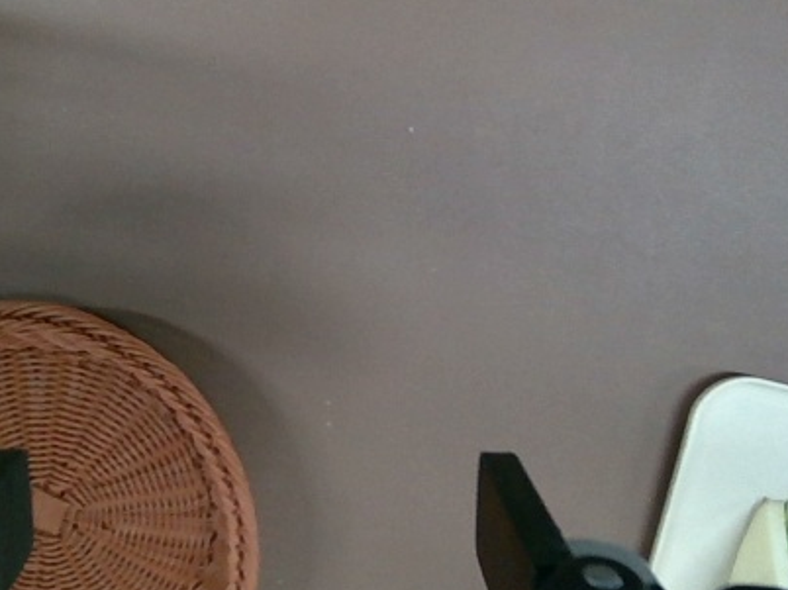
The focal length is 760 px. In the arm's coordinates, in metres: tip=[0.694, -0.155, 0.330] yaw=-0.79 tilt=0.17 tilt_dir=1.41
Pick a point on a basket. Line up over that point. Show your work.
Basket: at (140, 579)
Spot straight below the gripper: (347, 283)
Error right in the picture ≈ -0.137 m
Error up in the picture ≈ -0.195 m
Picture right, in the arm's axes = (cos(yaw), sin(yaw)) = (cos(-0.79), sin(-0.79)) = (0.704, -0.710)
Picture up, in the arm's axes = (-sin(yaw), cos(yaw)) = (0.710, 0.704)
Move = error right * picture right + error up * picture up = -0.137 * (0.704, -0.710) + (-0.195) * (0.710, 0.704) = (-0.235, -0.040) m
Goal = tip + move = (0.694, -0.155) + (-0.235, -0.040) = (0.459, -0.195) m
Distance to move = sqrt((-0.235)^2 + (-0.040)^2) = 0.238 m
Lined up to begin with (within 0.02 m)? 0.238 >= 0.02, so no
